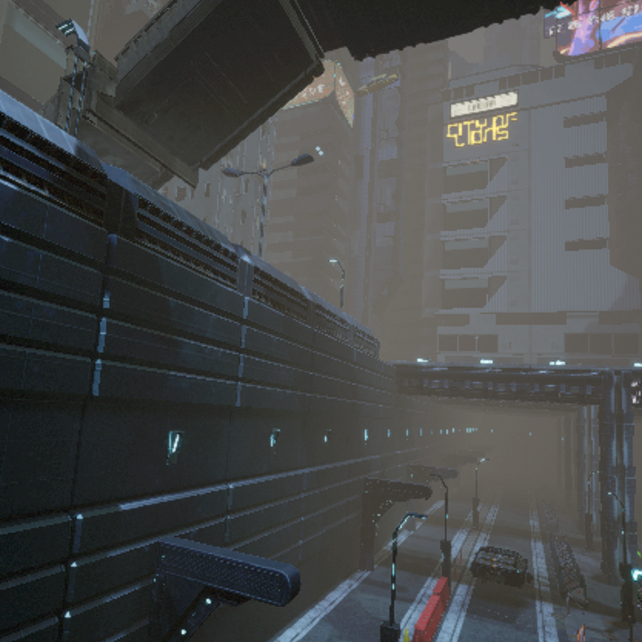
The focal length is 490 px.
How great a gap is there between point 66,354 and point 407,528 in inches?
1360

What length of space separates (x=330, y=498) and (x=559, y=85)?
75531mm

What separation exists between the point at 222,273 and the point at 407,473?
1124 inches

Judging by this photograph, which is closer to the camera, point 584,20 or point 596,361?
point 596,361

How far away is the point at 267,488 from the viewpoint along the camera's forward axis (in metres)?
17.0

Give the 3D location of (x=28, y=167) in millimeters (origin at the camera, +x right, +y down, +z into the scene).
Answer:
(-5638, -2961, 8935)

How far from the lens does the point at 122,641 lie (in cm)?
1036

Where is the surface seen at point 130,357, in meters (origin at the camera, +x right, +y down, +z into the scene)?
(-4.41, 0.85, 10.83)

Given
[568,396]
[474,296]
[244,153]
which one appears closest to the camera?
[568,396]

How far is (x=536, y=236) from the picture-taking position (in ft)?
241

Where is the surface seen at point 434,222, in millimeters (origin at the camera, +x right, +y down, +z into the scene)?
(17562, -15571, 82050)

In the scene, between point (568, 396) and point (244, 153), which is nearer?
point (568, 396)

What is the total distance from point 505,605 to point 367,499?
789 cm

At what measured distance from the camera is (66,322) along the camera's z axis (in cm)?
917

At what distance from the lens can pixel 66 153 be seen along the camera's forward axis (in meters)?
9.78

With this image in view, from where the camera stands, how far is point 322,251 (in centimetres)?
6675

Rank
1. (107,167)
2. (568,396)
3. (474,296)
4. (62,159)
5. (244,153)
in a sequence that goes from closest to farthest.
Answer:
(62,159) < (107,167) < (568,396) < (244,153) < (474,296)

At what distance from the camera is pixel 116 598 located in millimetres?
10223

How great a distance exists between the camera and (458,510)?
162 feet

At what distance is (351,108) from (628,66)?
36992 mm

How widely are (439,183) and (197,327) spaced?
76369mm

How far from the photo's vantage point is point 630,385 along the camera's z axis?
3098 cm

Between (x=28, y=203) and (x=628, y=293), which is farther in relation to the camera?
(x=628, y=293)
